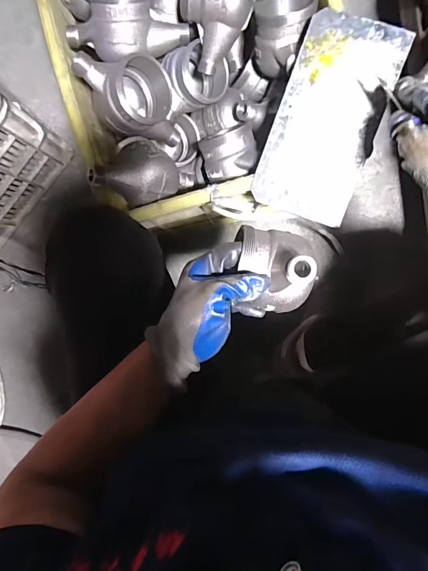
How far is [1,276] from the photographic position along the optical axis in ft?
2.565

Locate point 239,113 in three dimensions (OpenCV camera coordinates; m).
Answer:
(0.034, -0.241, 0.526)

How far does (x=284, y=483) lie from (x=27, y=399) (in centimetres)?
78.5

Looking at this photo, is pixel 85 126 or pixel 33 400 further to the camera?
pixel 33 400

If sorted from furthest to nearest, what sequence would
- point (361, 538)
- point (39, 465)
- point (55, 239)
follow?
1. point (55, 239)
2. point (39, 465)
3. point (361, 538)

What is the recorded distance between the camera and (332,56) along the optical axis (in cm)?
46.1

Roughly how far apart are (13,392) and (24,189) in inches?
18.05

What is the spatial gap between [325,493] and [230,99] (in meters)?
0.531

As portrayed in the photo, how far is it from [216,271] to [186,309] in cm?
5.2

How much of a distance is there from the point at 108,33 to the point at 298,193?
0.314 meters

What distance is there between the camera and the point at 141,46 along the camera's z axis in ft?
1.576

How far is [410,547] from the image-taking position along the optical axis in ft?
0.603

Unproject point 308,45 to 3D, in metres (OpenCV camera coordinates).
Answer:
(0.112, -0.287, 0.457)

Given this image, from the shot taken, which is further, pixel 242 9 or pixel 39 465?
pixel 242 9

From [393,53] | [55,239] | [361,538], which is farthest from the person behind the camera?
[393,53]

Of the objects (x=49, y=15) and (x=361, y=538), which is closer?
(x=361, y=538)

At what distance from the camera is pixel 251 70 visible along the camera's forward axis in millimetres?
570

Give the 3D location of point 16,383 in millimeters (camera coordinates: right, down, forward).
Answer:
(-459, 227, 824)

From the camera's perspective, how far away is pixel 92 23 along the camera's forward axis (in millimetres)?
475

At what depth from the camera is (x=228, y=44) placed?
49.4 cm

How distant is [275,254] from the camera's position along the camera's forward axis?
1.169 ft

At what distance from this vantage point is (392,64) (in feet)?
1.498

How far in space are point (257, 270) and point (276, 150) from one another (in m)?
0.192
